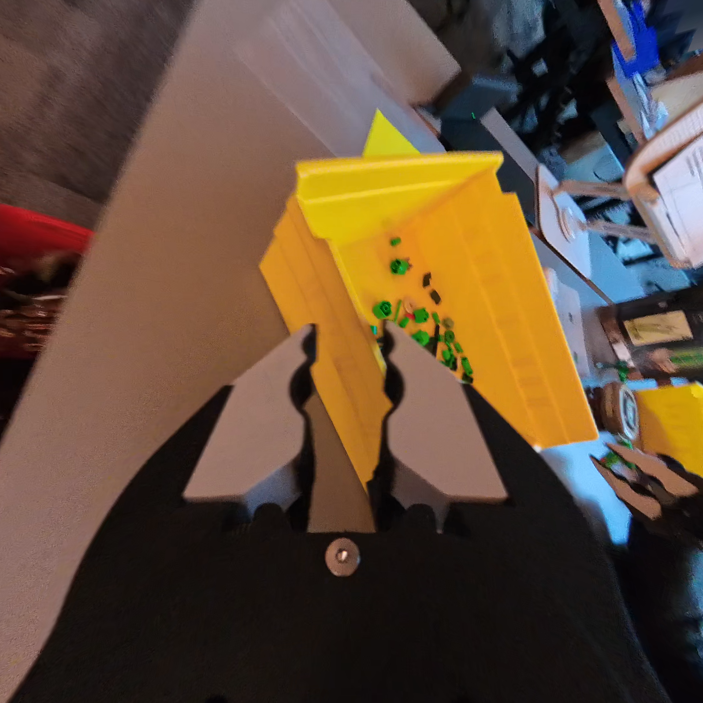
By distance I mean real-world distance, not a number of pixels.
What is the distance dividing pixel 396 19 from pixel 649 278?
3896mm

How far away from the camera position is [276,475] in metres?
0.068

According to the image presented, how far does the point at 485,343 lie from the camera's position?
310mm

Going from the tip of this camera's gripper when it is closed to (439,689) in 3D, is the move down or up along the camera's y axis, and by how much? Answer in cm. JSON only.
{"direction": "down", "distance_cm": 5.7}

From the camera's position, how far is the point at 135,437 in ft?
0.542

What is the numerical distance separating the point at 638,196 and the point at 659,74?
1964mm

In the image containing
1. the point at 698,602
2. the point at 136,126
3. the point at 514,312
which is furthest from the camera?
the point at 136,126

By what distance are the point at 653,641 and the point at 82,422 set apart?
767 mm

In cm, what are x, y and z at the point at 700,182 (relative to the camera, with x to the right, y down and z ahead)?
(48.0, -23.3, 40.6)

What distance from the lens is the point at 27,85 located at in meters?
0.706

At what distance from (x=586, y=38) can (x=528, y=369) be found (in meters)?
1.739

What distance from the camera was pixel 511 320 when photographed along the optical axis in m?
0.285

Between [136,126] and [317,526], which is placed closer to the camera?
[317,526]

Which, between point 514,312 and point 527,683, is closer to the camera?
point 527,683

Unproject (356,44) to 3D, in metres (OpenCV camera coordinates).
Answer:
(0.006, -0.332, 0.319)

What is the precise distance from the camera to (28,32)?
0.719m

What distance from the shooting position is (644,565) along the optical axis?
0.455 m

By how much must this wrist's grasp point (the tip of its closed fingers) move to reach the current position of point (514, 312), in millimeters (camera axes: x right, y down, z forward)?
(156, -22, 127)

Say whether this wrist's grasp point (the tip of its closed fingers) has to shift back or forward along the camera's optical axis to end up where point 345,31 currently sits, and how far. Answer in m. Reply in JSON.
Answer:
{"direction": "forward", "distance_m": 0.159}

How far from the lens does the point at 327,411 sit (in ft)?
0.765

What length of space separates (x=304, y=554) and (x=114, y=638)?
2.8 cm

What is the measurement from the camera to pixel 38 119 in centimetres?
70.8

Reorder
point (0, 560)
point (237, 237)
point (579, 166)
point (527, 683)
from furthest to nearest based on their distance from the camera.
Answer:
point (579, 166), point (237, 237), point (0, 560), point (527, 683)

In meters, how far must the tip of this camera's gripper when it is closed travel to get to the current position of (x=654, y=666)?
0.719

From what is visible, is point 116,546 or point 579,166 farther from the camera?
point 579,166

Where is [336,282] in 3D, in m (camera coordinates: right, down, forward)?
(-0.007, -0.035, 0.147)

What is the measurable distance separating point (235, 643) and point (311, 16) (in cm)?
44.2
